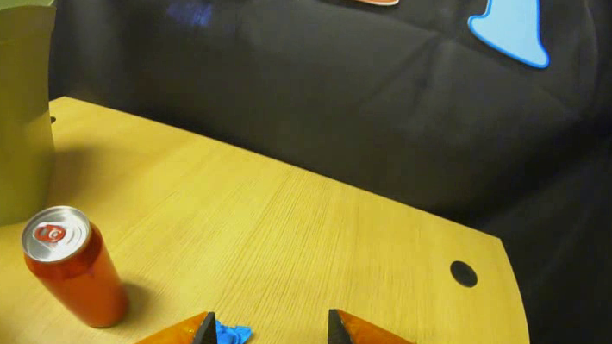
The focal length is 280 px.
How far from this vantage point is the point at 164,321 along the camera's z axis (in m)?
0.164

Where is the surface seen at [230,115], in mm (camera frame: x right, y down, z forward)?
(-141, -127, 526)

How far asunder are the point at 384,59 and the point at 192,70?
0.348 m

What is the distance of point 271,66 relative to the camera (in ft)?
1.511

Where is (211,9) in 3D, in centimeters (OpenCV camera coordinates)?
(-15.4, -34.3, 41.7)

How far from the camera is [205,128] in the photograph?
1.809ft

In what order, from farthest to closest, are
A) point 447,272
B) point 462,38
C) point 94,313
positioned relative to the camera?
1. point 462,38
2. point 447,272
3. point 94,313

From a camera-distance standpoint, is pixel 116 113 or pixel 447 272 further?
pixel 116 113

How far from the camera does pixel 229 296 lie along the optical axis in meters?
0.205

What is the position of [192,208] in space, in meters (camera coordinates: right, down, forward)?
(-0.126, 0.043, 0.296)

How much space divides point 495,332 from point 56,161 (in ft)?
2.111

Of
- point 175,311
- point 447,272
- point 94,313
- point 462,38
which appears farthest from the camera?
point 462,38

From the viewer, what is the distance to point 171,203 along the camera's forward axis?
292 millimetres

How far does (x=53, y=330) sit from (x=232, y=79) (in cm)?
49.9

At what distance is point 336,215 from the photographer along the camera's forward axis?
1.168 ft

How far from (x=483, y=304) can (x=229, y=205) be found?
343 millimetres

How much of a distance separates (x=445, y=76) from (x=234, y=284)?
0.458 meters

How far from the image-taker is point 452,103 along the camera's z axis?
0.431 m

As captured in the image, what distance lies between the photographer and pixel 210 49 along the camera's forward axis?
0.461 metres

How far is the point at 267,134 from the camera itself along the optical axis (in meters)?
0.532

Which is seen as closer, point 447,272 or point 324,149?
point 447,272

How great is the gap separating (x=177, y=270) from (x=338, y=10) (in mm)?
462

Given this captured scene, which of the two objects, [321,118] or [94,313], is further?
[321,118]
